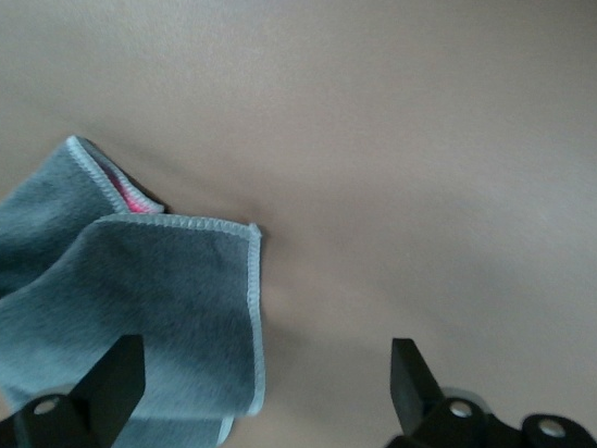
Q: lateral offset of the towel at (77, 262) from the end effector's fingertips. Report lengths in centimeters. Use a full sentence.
I need to move sideways to line up with the towel at (77, 262), and the move is 8.5 centimeters left.
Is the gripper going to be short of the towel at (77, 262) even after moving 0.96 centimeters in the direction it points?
yes
